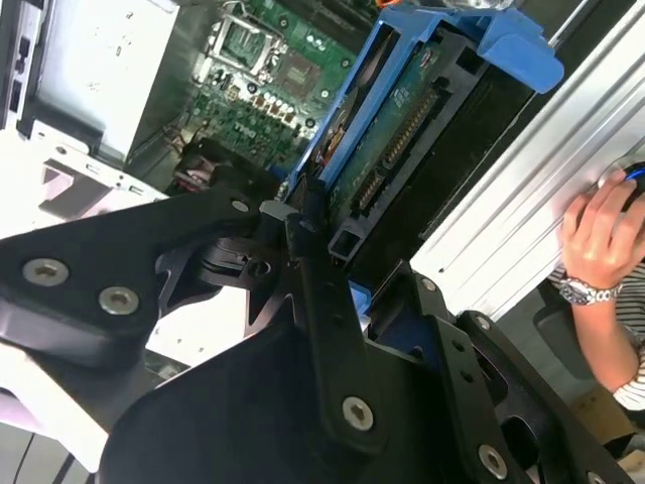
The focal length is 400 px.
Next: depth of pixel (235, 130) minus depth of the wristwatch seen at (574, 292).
-9.4 centimeters.
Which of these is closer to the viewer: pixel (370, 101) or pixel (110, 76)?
Pixel (370, 101).
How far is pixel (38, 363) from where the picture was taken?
6.5 centimeters.
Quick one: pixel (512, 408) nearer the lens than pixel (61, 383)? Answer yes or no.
No.
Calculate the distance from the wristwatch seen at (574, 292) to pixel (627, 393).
26.4 centimeters.
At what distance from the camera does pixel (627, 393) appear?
66.6 centimeters.
